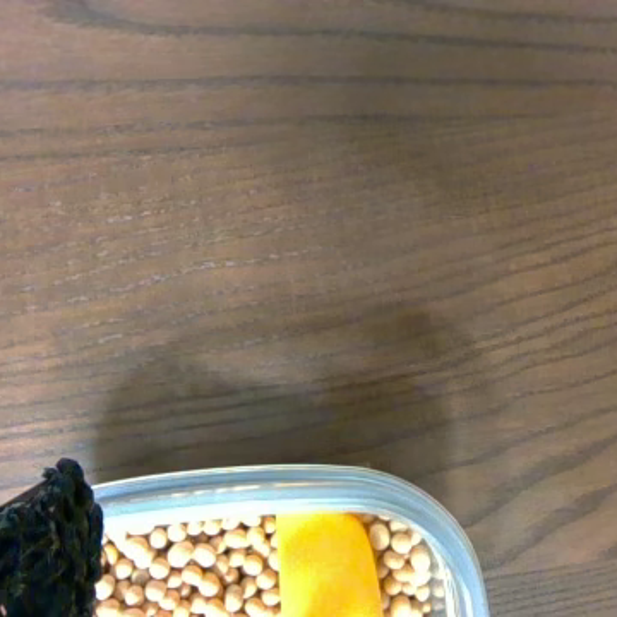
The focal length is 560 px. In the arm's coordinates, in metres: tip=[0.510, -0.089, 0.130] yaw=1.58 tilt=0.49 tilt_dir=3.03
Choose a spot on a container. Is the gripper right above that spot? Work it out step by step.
Container: pixel (269, 489)
Spot straight below the gripper: (337, 407)
Error right in the image ≈ -0.021 m
Error up in the image ≈ -0.015 m
Image right, in the arm's axes = (cos(yaw), sin(yaw)) = (cos(1.58), sin(1.58)) = (-0.009, 1.000)
Image up, in the arm's axes = (-sin(yaw), cos(yaw)) = (-1.000, -0.009)
Move = error right * image right + error up * image up = -0.021 * (-0.009, 1.000) + (-0.015) * (-1.000, -0.009) = (0.015, -0.021) m
New position = tip + move = (0.510, -0.089) + (0.015, -0.021) = (0.525, -0.110) m
Length of the move = sqrt(0.015^2 + (-0.021)^2) = 0.026 m
Lined up (within 0.02 m)? 0.026 >= 0.02, so no
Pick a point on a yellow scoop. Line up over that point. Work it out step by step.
Yellow scoop: pixel (326, 557)
Spot straight below the gripper: (337, 407)
Error right in the image ≈ -0.004 m
Error up in the image ≈ -0.038 m
Image right, in the arm's axes = (cos(yaw), sin(yaw)) = (cos(1.58), sin(1.58)) = (-0.009, 1.000)
Image up, in the arm's axes = (-sin(yaw), cos(yaw)) = (-1.000, -0.009)
Move = error right * image right + error up * image up = -0.004 * (-0.009, 1.000) + (-0.038) * (-1.000, -0.009) = (0.038, -0.004) m
New position = tip + move = (0.510, -0.089) + (0.038, -0.004) = (0.548, -0.093) m
Length of the move = sqrt(0.038^2 + (-0.004)^2) = 0.038 m
Lined up before moving (within 0.02 m)? 0.038 >= 0.02, so no
